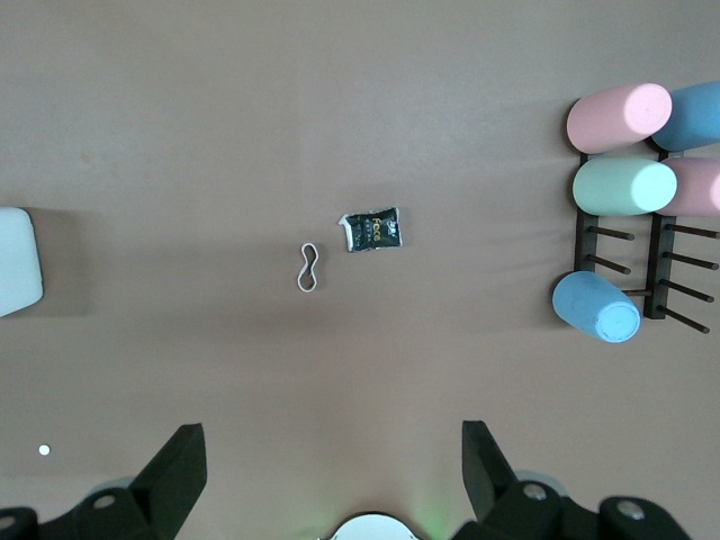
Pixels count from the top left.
The teal packet has a width of 7 centimeters.
In camera coordinates, the teal packet has a depth of 59 centimeters.
